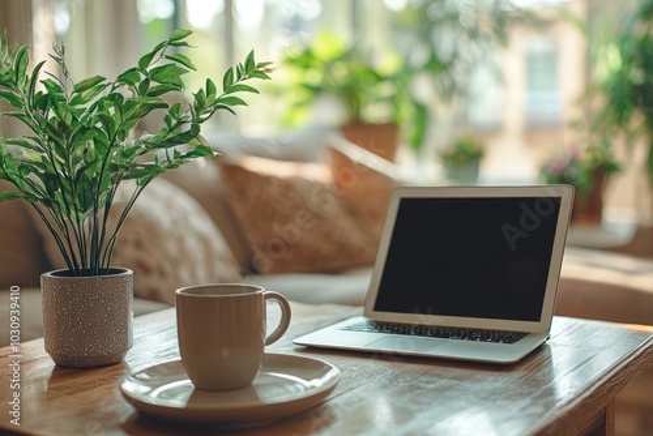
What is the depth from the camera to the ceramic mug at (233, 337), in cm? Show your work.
Edges: (176, 318), (291, 318)
Real size across the view ≈ 11.8 cm
Apparent size = 291 − 176 = 115 px
Focal length ≈ 850 px
Depth = focal length × real size ÷ apparent size = 850 × 11.8 ÷ 115 = 87.2 cm
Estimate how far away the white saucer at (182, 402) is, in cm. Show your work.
Edges: (122, 395), (339, 380)
Real size across the view ≈ 22.2 cm
Apparent size = √((339 − 122)² + (395 − 380)²) = 218 px
Depth = focal length × real size ÷ apparent size = 850 × 22.2 ÷ 218 = 86.6 cm
